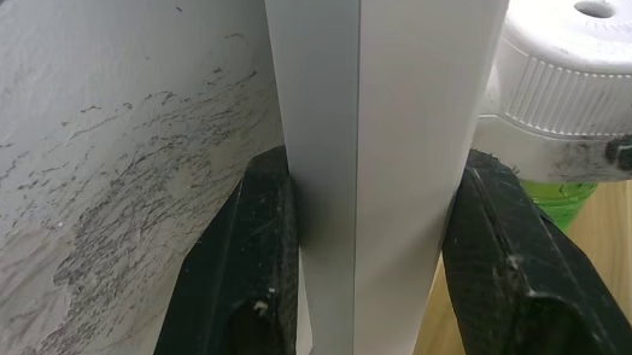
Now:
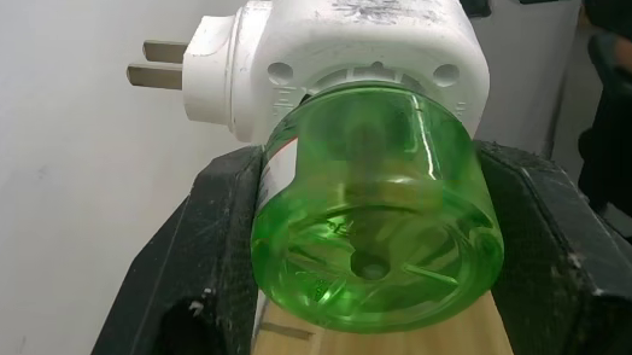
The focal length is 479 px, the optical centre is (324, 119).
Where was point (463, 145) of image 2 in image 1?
on the gripper
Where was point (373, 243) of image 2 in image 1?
out of view
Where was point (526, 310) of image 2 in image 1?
on the gripper
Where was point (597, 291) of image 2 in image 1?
on the gripper
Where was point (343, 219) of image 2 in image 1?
out of view
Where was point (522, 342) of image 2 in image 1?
on the gripper
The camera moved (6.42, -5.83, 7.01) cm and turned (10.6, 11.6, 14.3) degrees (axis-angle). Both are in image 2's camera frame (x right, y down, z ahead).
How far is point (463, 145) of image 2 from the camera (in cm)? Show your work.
In image 1: it moves with the camera, so can't triangulate
Depth by eye ≈ 8.1 cm
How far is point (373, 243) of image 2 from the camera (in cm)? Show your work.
In image 1: out of view, so can't triangulate
Depth by eye ≈ 7.2 cm
